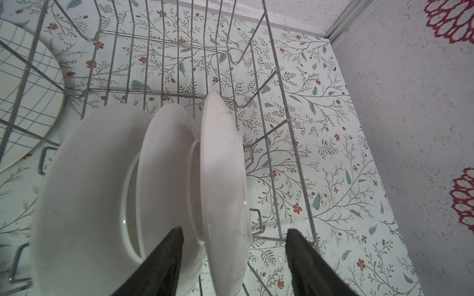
Name the horizontal side of the gripper, as seen in the picture, where the dish rack at x=193, y=46 is.
left
To reach the dish rack at x=193, y=46, which is stationary, would the white-backed plate at x=226, y=216 move closer to the camera or farther from the camera?
farther
in the photo, does the dish rack at x=193, y=46 have to go down or up to get to the white-backed plate at x=226, y=216?
down
